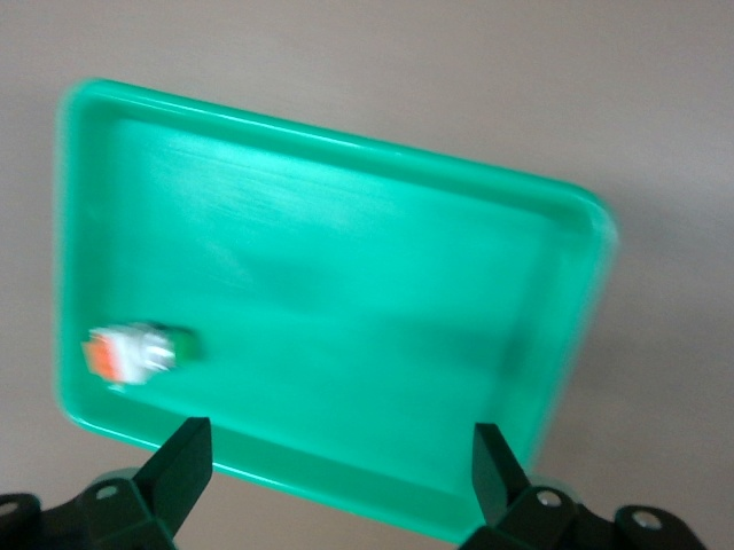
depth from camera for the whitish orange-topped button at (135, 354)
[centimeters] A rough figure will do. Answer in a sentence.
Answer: Along the camera's viewing axis, the whitish orange-topped button at (135, 354) is 30 centimeters out.
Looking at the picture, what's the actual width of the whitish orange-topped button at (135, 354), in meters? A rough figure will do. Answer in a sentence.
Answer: The whitish orange-topped button at (135, 354) has a width of 0.04 meters.
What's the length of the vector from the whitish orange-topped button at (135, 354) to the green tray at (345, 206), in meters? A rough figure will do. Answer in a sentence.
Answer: The Euclidean distance from the whitish orange-topped button at (135, 354) to the green tray at (345, 206) measures 0.18 meters.
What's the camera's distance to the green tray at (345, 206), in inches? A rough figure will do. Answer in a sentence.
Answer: The z-distance from the camera to the green tray at (345, 206) is 11 inches.
